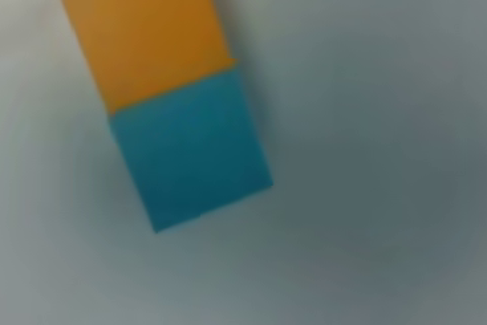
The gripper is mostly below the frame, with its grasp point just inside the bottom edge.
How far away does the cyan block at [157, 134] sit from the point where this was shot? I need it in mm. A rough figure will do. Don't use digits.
Two hundred fifty-one millimetres.
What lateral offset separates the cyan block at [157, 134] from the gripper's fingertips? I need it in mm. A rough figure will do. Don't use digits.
Left thirteen millimetres.
